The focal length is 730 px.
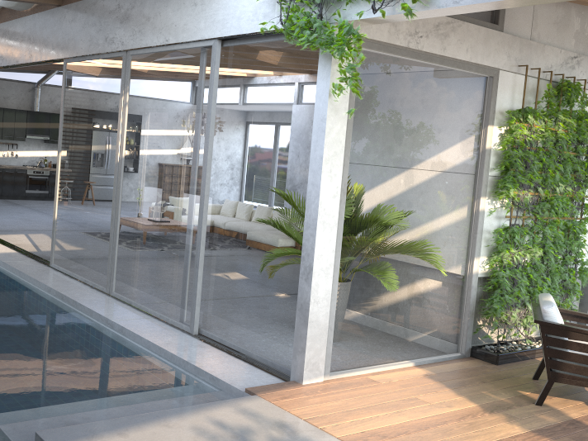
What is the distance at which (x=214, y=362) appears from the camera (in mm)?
6038

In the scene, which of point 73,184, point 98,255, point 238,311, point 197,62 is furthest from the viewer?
point 73,184

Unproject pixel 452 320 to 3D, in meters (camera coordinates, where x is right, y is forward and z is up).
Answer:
(1.44, 6.71, -0.91)

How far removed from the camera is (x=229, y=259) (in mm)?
6524

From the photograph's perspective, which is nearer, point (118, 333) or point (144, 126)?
point (118, 333)

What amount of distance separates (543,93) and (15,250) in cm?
763

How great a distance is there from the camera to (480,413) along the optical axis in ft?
17.4

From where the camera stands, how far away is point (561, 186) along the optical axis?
709 centimetres

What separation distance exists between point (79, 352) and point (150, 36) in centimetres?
333

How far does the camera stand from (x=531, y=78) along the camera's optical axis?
6.98 metres

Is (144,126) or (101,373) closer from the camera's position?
(101,373)

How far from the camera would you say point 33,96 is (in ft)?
62.3

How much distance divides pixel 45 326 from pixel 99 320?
0.59 metres

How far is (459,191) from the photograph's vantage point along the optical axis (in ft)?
21.5

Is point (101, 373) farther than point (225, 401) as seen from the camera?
Yes

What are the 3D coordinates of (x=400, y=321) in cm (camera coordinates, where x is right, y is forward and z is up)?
(91, 626, -86)

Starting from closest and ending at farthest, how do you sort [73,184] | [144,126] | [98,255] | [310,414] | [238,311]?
[310,414] < [238,311] < [144,126] < [98,255] < [73,184]

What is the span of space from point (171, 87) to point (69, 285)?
2.86m

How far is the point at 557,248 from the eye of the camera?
7292 millimetres

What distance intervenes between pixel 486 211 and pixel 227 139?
247cm

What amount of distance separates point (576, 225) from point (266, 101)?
11.3ft

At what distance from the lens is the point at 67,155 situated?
925 centimetres

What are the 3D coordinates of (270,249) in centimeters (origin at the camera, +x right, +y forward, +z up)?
(-20, 605, -24)
